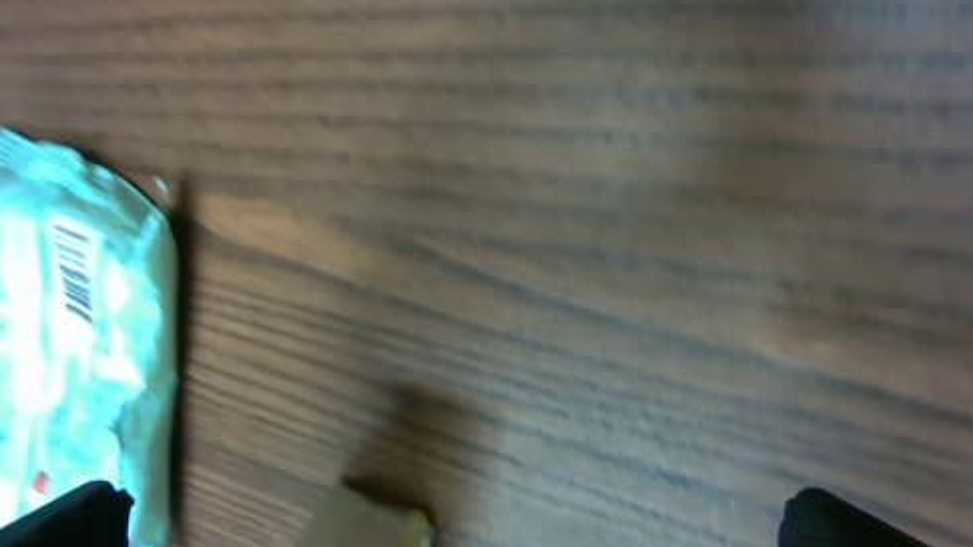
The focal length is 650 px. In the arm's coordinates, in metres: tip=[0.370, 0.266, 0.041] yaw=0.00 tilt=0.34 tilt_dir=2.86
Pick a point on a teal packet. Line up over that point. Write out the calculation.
Teal packet: pixel (43, 235)
Where the gripper would land: (543, 377)
Offset right in the image ≈ -0.114 m
Offset up in the image ≈ 0.025 m
Image right, in the arm's axes = (cos(yaw), sin(yaw)) = (cos(0.00), sin(0.00)) = (1.000, 0.000)
Image up, in the arm's axes = (-sin(yaw), cos(yaw)) = (0.000, 1.000)
Move = offset right × image right + offset up × image up = -0.114 × (1.000, 0.000) + 0.025 × (0.000, 1.000) = (-0.114, 0.025) m
New position = tip + move = (0.370, 0.266) + (-0.114, 0.025) = (0.256, 0.291) m
Distance to move = √((-0.114)² + 0.025²) = 0.117 m
Lined up before the move (within 0.02 m)? 0.117 ≥ 0.02, so no
